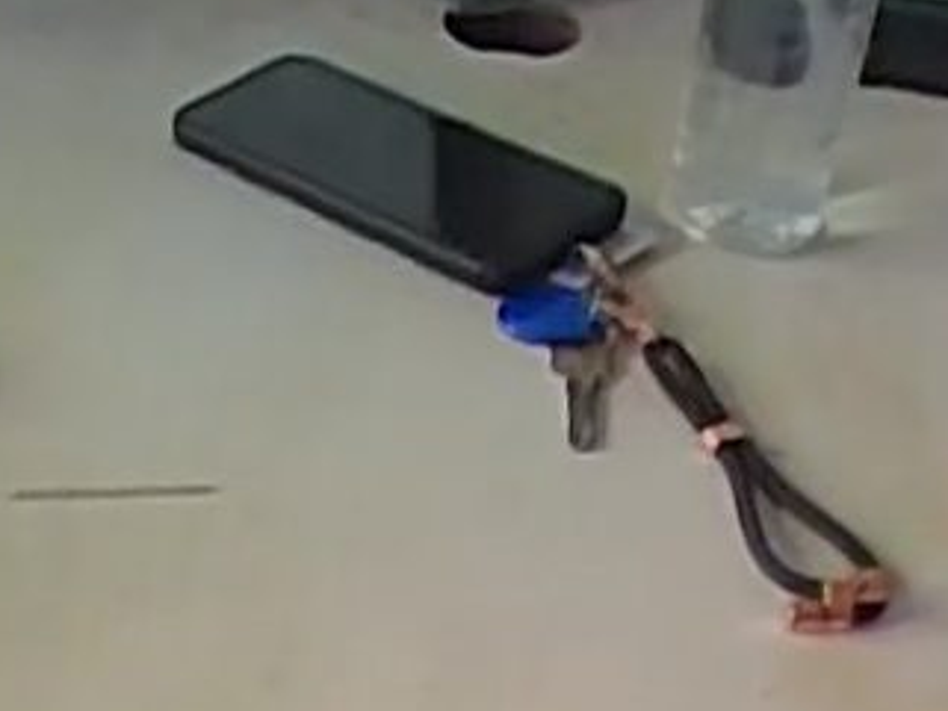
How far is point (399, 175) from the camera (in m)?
0.726
